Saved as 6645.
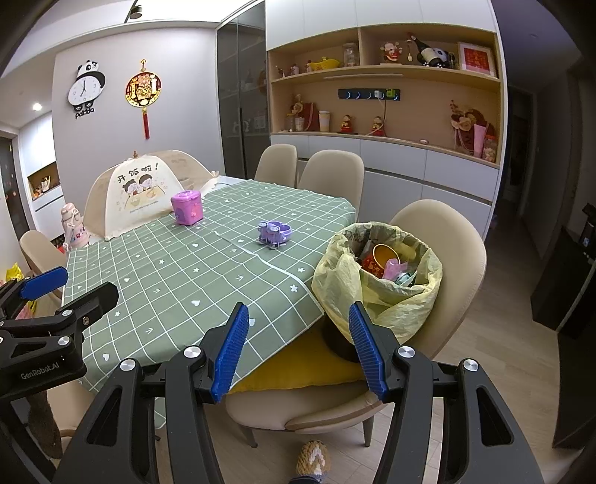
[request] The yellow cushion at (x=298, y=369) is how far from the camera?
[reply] 50.0 cm
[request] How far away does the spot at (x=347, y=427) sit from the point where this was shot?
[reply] 43.6 cm
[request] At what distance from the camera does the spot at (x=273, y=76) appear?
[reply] 146.6 cm
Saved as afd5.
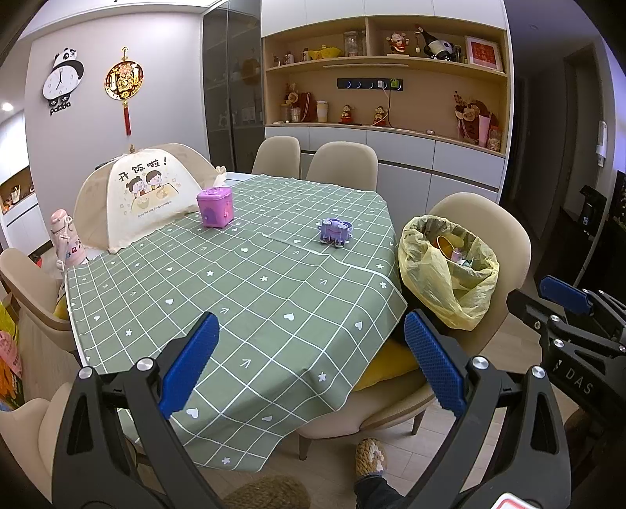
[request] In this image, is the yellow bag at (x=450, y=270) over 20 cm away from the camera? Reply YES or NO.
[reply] YES
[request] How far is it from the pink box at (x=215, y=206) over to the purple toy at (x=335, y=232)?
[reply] 30.1 cm
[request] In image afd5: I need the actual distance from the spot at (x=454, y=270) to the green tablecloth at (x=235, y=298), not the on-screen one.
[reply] 38.4 cm
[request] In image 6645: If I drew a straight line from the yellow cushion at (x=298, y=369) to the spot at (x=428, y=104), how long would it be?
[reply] 156.9 cm
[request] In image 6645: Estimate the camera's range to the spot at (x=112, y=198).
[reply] 62.4 cm
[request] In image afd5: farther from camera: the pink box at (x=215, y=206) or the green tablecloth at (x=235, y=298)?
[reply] the pink box
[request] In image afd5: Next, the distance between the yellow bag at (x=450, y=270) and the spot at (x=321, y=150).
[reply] 106.5 cm
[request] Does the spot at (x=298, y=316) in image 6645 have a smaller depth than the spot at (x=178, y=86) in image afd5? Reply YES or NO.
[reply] YES
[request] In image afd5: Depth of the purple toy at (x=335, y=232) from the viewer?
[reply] 50.9 cm
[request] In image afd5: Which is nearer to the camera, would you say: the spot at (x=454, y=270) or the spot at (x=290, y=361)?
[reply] the spot at (x=290, y=361)
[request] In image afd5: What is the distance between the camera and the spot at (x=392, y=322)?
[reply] 40.1 cm
